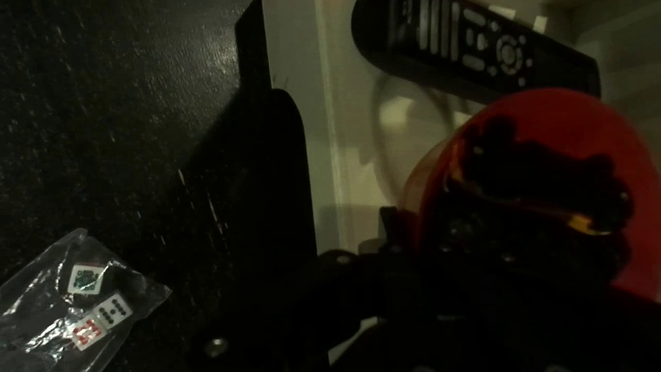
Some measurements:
1. Distance of the black remote at (485, 51) from the lens (cm)?
24.2
2. How far does the bottom shelf at (356, 170) lie from the point of view of this shot (cm)?
22.2
3. Of the spot at (229, 273) and the spot at (108, 254), which is a longer way from the camera?
spot at (229, 273)
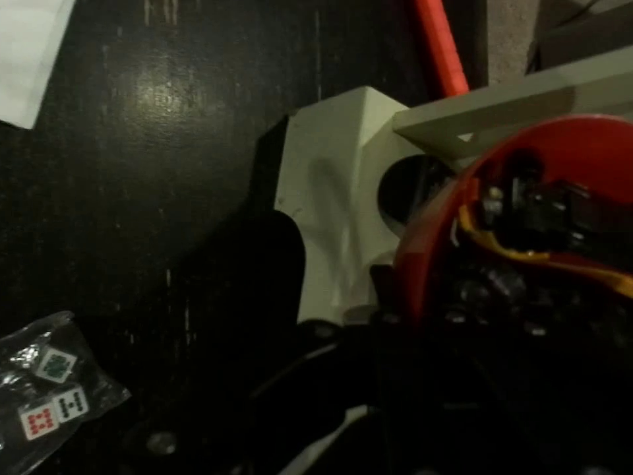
4. Distance of the spot at (176, 258) from the lens (cm)?
32.3
5. How far does the black tabletop at (149, 171) lie from the point of view of this shot (cm)?
31.1
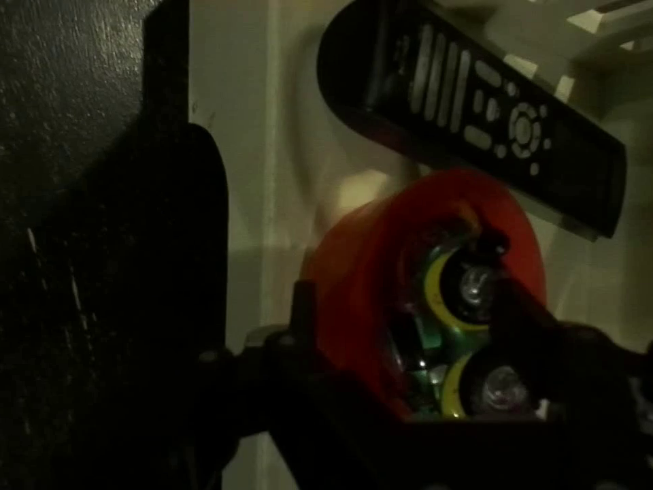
6. Distance of the spot at (631, 24) from the lens (cm)?
27.9
7. How far does the black remote at (471, 115) lie from the point of view of this shot (cm)?
22.0
